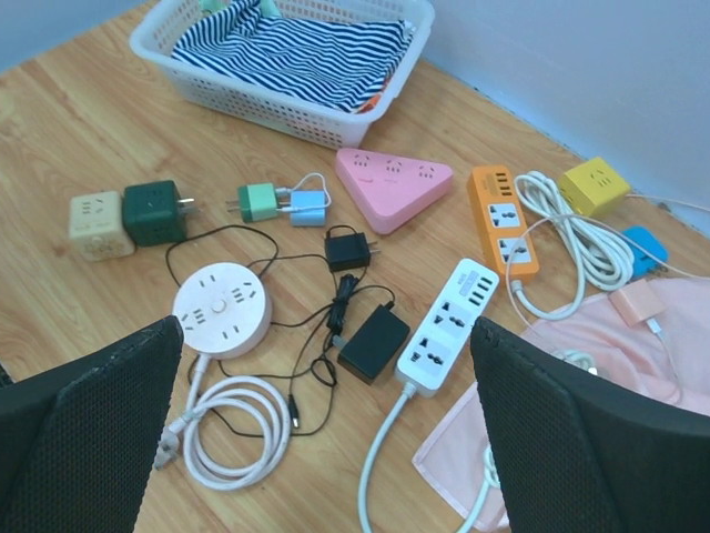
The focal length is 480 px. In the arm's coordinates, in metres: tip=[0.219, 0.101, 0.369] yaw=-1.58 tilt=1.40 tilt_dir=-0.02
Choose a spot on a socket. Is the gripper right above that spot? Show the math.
Socket: at (433, 350)
Going straight down, the gripper lands at: (320, 473)
Offset right in the picture ≈ 0.113 m
Offset up in the picture ≈ 0.113 m
Picture right, in the arm's axes = (cos(yaw), sin(yaw)) = (cos(-1.58), sin(-1.58)) = (-0.009, -1.000)
Picture up, in the arm's axes = (-sin(yaw), cos(yaw)) = (1.000, -0.009)
Move = offset right × picture right + offset up × picture up = 0.113 × (-0.009, -1.000) + 0.113 × (1.000, -0.009) = (0.112, -0.114) m
Goal = tip + move = (0.219, 0.101) + (0.112, -0.114) = (0.331, -0.013) m
Length of the move = √(0.112² + (-0.114)²) = 0.160 m
Lined up (within 0.02 m)? 0.160 ≥ 0.02, so no
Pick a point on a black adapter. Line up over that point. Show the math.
Black adapter: at (367, 352)
Going straight down, the gripper lands at: (320, 473)
Offset right in the picture ≈ 0.045 m
Offset up in the picture ≈ 0.110 m
Picture right, in the arm's axes = (cos(yaw), sin(yaw)) = (cos(-1.58), sin(-1.58)) = (-0.009, -1.000)
Picture up, in the arm's axes = (-sin(yaw), cos(yaw)) = (1.000, -0.009)
Move = offset right × picture right + offset up × picture up = 0.045 × (-0.009, -1.000) + 0.110 × (1.000, -0.009) = (0.110, -0.046) m
Goal = tip + move = (0.219, 0.101) + (0.110, -0.046) = (0.329, 0.055) m
Length of the move = √(0.110² + (-0.046)²) = 0.119 m
Lined up before the move (within 0.02 m)? 0.119 ≥ 0.02, so no
